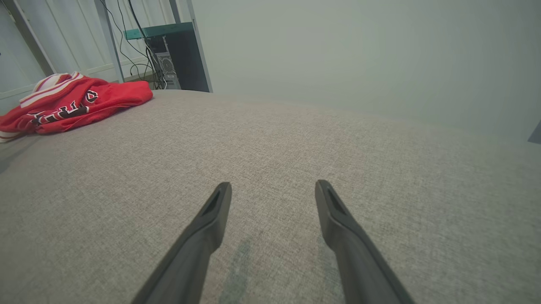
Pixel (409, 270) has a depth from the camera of 9.9 cm.
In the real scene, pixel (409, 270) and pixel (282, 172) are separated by 10.2 cm, point to point.
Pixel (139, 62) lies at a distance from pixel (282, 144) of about 270.6 cm.
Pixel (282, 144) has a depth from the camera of 20.8 cm.
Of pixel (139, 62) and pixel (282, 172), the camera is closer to pixel (282, 172).
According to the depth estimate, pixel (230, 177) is 16.9 cm from the camera.
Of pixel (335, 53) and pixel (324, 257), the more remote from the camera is pixel (335, 53).
